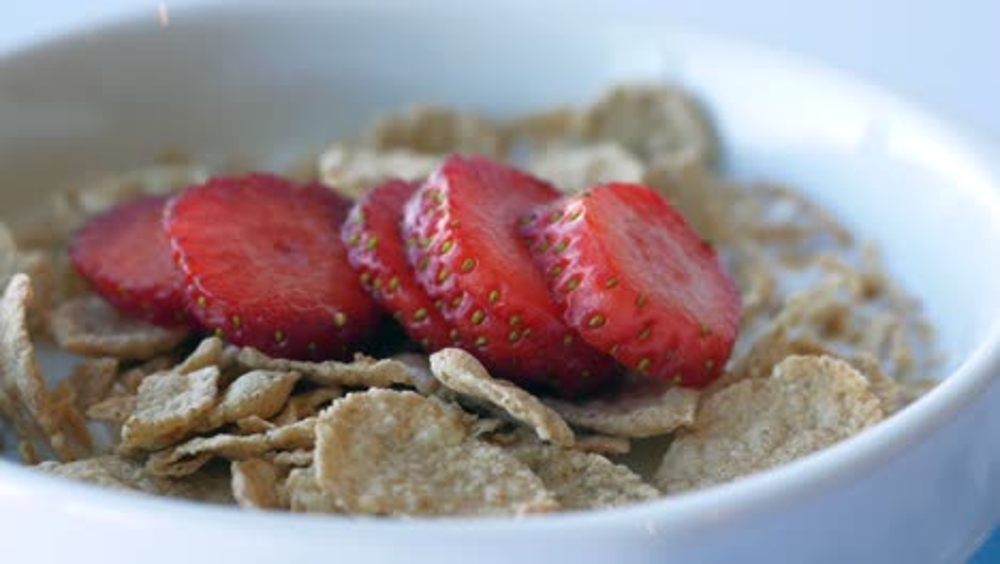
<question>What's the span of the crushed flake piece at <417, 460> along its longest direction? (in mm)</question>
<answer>26 mm</answer>
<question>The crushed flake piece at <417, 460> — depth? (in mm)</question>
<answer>225 mm</answer>
